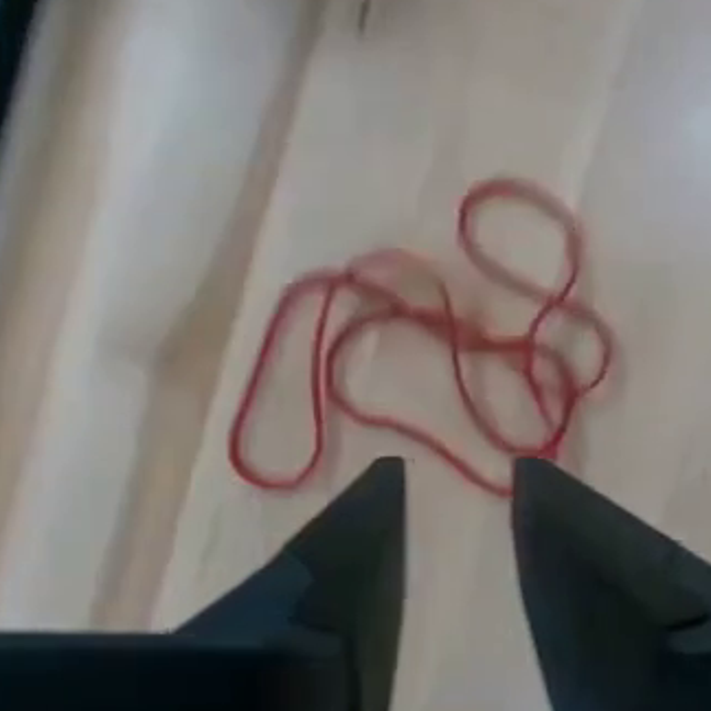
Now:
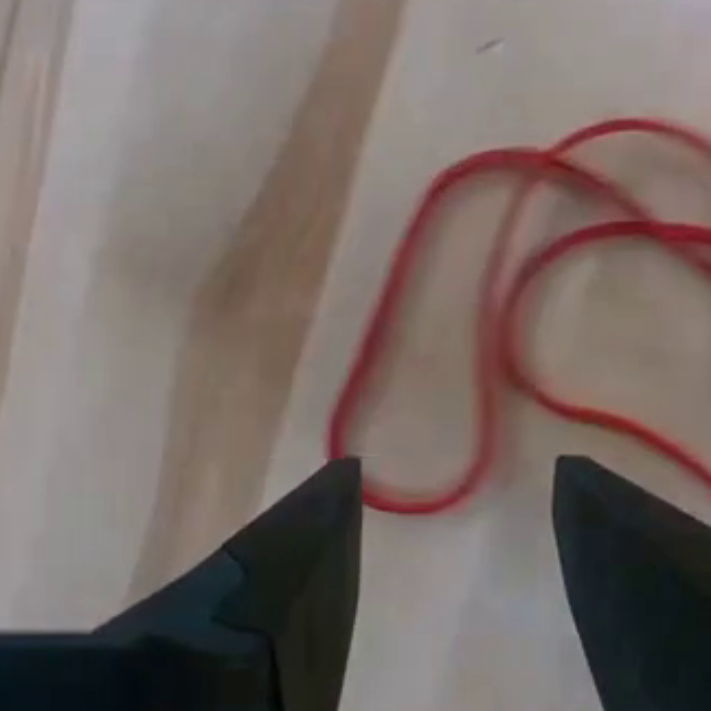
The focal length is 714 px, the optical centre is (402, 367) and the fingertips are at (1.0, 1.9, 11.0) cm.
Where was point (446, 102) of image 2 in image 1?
[292, 244]
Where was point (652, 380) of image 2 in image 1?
[412, 399]
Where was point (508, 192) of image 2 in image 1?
[325, 293]
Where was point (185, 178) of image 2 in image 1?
[149, 292]
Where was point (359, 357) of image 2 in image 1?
[246, 395]
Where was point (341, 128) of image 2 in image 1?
[237, 259]
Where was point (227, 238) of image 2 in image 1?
[171, 327]
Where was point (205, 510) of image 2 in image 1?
[157, 497]
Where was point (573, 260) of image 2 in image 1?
[365, 331]
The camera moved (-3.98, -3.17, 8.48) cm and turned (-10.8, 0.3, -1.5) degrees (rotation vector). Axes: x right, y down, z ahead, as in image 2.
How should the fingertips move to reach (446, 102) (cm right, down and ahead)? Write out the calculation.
Same point in image 1: (292, 244)
Lens distortion: small
Without the rotation = (292, 244) rotated by (10.8, -0.3, 1.5) degrees = (287, 96)
Disparity in x = 287 − 446 = -159 px
Pixels from centre = 287 − 402 = -115 px
Depth = (focal length × move right − pixels from centre × move ahead) ÷ disparity = (714 × (-3.98) − (-115) × 8.48) ÷ (-159) = (-2841.72 − (-975.2)) ÷ (-159) = -1866.52 ÷ (-159) = 11.7 cm
Right of the camera = (x − centre x) × depth ÷ focal length = (446 − 402) × 11.7 ÷ 714 = 0.7 cm
Down from the camera = (y − centre y) × depth ÷ focal length = (102 − 367) × 11.7 ÷ 714 = -4.3 cm
Offset = (right, down, depth) − fingertips = (0.7, -4.3, 11.7) − (1.0, 1.9, 11.0) = (-0.3, -6.2, 0.7) cm
Between the fingers? no
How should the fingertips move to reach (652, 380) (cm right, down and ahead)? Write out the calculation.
Same point in image 1: (412, 399)
Lens distortion: small
Without the rotation = (412, 399) rotated by (10.8, -0.3, 1.5) degrees = (409, 264)
Disparity in x = 409 − 652 = -243 px
Pixels from centre = 409 − 402 = 7 px
Depth = (focal length × move right − pixels from centre × move ahead) ÷ disparity = (714 × (-3.98) − 7 × 8.48) ÷ (-243) = (-2841.72 − 59.36) ÷ (-243) = -2901.08 ÷ (-243) = 11.9 cm
Right of the camera = (x − centre x) × depth ÷ focal length = (652 − 402) × 11.9 ÷ 714 = 4.2 cm
Down from the camera = (y − centre y) × depth ÷ focal length = (380 − 367) × 11.9 ÷ 714 = 0.2 cm
Offset = (right, down, depth) − fingertips = (4.2, 0.2, 11.9) − (1.0, 1.9, 11.0) = (3.2, -1.7, 0.9) cm
Between the fingers? maybe
